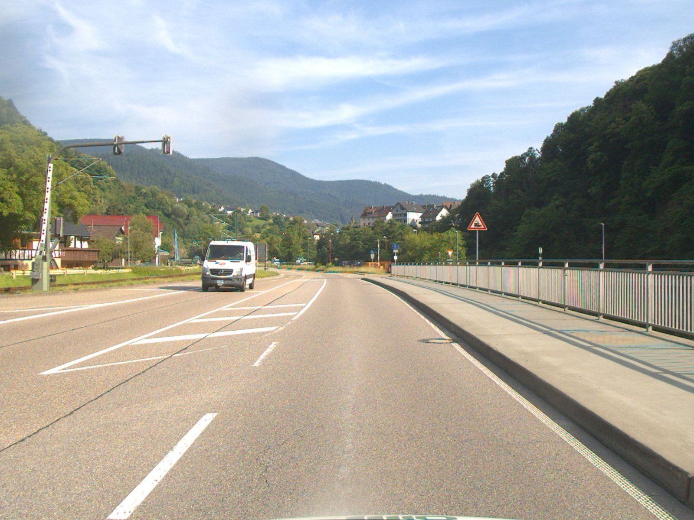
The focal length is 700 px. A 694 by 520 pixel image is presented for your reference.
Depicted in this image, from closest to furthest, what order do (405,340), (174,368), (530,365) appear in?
(530,365)
(174,368)
(405,340)

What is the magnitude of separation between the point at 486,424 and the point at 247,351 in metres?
5.88

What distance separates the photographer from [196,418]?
22.2 ft

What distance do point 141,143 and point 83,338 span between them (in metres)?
17.6

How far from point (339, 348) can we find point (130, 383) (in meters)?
4.29

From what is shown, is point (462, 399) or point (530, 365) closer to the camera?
point (462, 399)

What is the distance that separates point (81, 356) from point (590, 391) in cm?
748

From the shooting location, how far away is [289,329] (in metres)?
15.3

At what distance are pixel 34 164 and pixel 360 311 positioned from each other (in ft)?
142

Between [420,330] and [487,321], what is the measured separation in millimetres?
1459

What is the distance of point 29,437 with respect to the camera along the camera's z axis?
608 centimetres

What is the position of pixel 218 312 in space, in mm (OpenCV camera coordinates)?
(-3535, 1387, 19373)

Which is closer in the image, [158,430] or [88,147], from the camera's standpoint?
[158,430]

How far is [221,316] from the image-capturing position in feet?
59.2

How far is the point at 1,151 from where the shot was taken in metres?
55.2

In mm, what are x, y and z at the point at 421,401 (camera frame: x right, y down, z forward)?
(815, 1481, 7670)

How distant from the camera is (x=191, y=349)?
1173 cm

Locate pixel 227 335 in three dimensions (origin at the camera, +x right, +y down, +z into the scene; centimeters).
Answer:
(-238, 142, 1398)

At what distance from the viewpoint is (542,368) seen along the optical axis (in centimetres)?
851

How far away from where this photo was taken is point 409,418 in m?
6.77

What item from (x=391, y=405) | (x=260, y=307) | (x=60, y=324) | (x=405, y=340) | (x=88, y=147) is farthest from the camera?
(x=88, y=147)

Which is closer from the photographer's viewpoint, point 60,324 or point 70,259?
point 60,324

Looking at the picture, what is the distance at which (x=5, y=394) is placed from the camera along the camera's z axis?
781 centimetres
